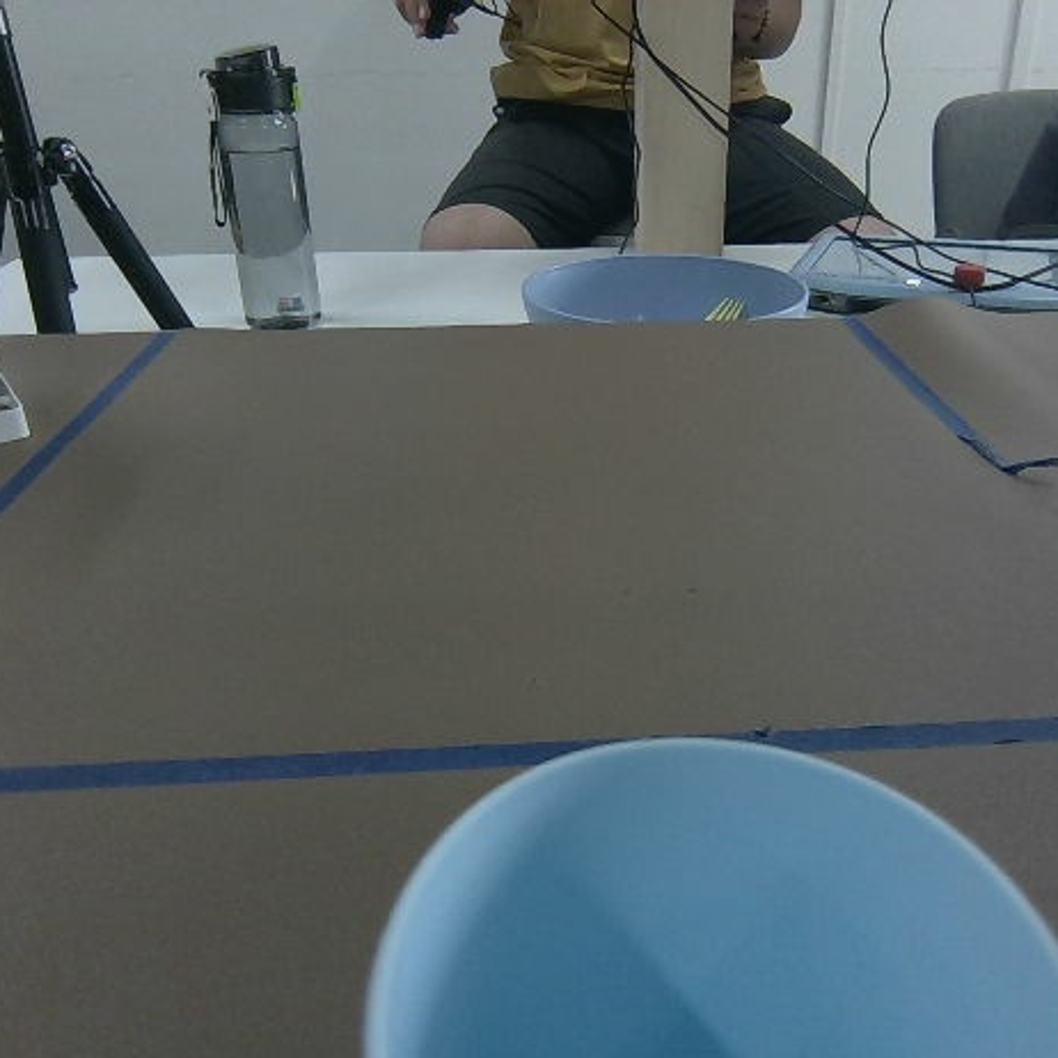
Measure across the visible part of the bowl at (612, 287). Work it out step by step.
Real size ≈ 19.8 cm
Edges: (523, 288), (807, 288)
Size in pixels = 807 − 523 = 284 px
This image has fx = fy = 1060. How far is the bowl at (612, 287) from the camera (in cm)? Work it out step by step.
Depth = focal length × real size / size in pixels = 1060 × 19.8 / 284 = 73.9 cm
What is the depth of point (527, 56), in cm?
152.5
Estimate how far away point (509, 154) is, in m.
1.417
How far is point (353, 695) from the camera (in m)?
0.307
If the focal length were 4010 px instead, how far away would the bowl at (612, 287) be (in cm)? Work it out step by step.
Depth = focal length × real size / size in pixels = 4010 × 19.8 / 284 = 279.6 cm
